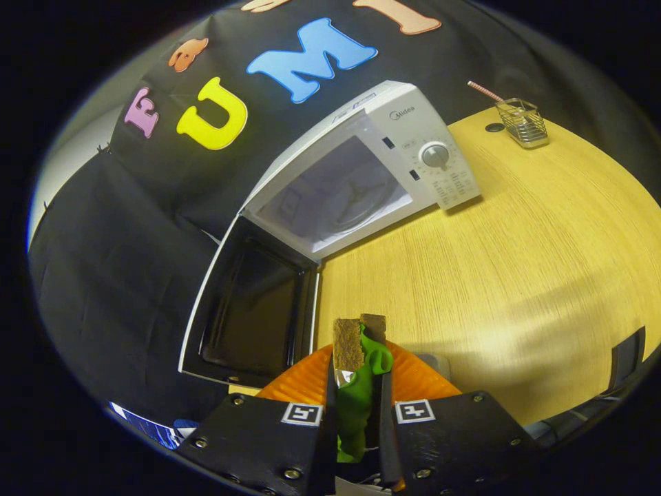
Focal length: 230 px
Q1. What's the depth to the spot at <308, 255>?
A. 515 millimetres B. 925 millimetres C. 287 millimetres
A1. A

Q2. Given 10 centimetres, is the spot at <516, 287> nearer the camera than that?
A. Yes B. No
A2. B

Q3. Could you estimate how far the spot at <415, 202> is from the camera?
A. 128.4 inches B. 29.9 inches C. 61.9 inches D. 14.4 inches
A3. D

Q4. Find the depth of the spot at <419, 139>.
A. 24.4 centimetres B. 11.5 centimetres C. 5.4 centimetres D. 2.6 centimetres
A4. A

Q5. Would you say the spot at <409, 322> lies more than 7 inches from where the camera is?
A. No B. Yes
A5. B

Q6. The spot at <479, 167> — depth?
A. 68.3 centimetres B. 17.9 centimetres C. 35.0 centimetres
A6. C

